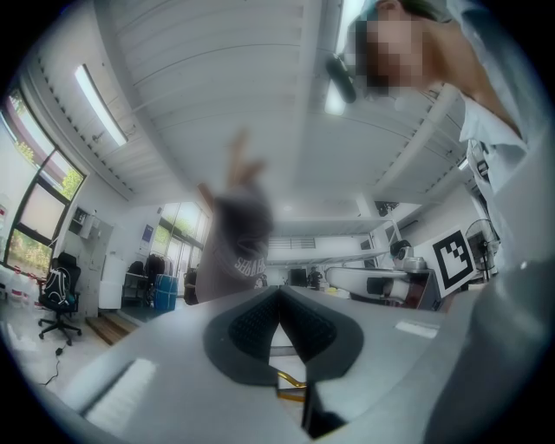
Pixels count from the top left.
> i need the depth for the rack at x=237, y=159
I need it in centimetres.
approx. 36.2 cm
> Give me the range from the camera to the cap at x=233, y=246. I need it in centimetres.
approx. 19.8 cm
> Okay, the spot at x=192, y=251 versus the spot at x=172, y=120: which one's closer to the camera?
the spot at x=172, y=120
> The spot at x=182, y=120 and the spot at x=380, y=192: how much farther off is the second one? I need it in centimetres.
approx. 124.2 cm
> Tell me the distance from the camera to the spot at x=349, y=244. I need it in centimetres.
approx. 468.2 cm
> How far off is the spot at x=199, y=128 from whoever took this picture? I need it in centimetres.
approx. 135.1 cm
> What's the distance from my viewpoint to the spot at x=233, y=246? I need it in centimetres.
approx. 19.8 cm
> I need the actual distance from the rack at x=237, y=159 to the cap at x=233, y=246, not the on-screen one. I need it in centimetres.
approx. 28.2 cm
